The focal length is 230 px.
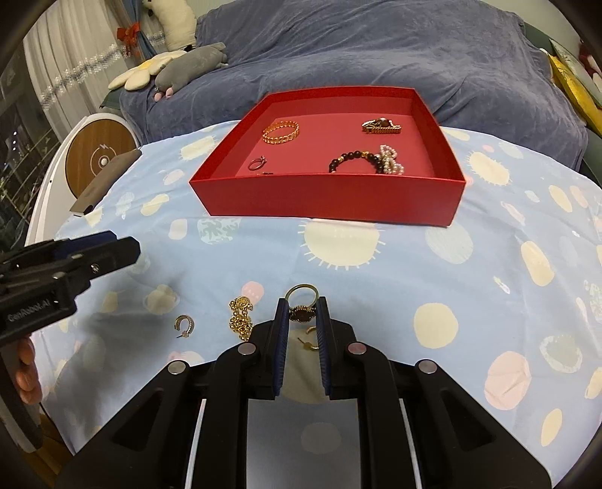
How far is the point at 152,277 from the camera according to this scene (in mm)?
199

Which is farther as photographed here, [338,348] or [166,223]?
[166,223]

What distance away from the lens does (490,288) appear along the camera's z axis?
136 millimetres

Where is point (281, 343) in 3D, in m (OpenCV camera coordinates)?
(-0.008, 0.038, 0.083)

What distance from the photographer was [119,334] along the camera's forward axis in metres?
0.16

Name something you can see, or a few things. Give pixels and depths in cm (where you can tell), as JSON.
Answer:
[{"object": "red tray", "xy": [331, 202], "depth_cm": 18.4}, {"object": "dark red stone", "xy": [303, 315], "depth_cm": 12.8}, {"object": "gold filigree earring", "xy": [241, 318], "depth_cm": 16.2}, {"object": "hoop earring", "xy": [184, 324]}]

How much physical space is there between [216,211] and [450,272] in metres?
0.22

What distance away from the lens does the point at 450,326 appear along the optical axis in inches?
5.08

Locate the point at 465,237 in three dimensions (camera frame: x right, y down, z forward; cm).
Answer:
(14.3, -0.6, 16.6)

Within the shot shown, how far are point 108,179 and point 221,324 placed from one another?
0.48 metres

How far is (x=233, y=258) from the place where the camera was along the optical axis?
19.6cm

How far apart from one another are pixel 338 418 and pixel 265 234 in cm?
15.7

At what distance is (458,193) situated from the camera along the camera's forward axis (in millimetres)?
141

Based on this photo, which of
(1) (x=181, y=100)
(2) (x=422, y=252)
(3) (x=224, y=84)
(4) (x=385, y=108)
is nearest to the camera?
(2) (x=422, y=252)

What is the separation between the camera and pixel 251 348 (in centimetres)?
7.5

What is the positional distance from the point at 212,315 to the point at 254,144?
245 millimetres

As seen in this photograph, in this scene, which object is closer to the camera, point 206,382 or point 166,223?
point 206,382

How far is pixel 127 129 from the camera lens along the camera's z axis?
842mm
